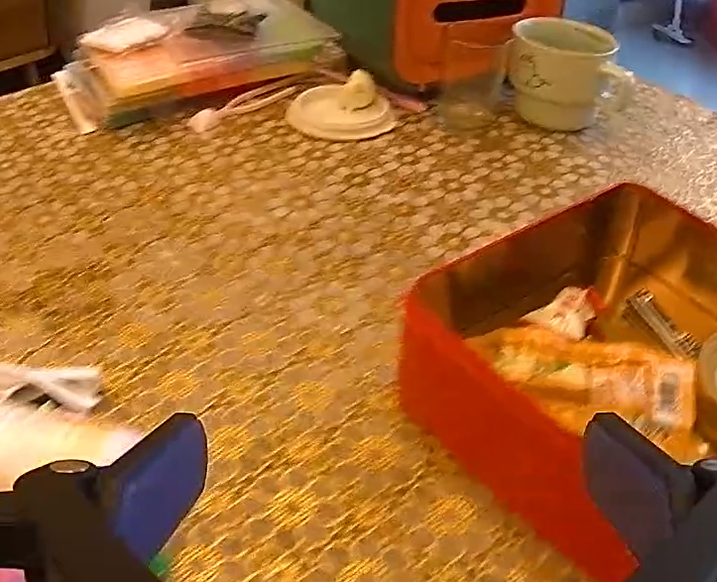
The range from the camera to the surface at 67,52 is 158.8cm.
Compared with the surface at 59,359, the surface at 660,42 is farther from the lens by 202.7cm.
Along the camera's viewing axis, the surface at 243,480 is 32.2cm out.
The depth of the surface at 238,241 is 45.8cm.
The image puts the surface at 569,212 at a depth of 38.7cm.
The distance from the camera to the surface at 159,417 is 34.8cm.
